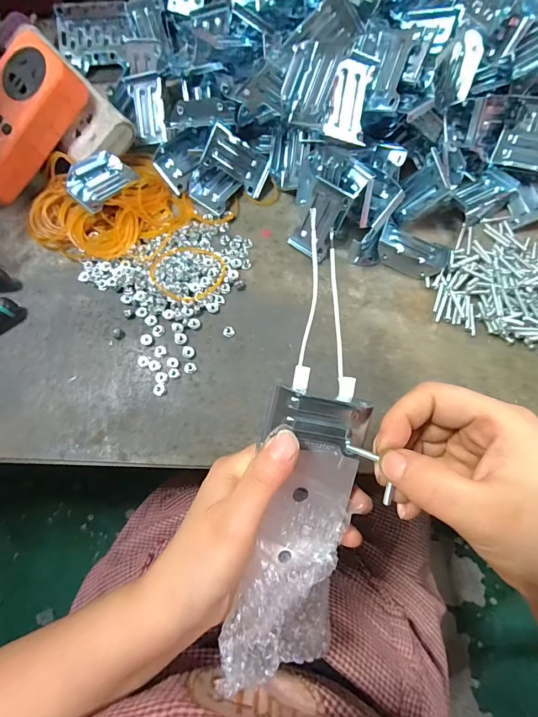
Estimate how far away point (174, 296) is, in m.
0.310
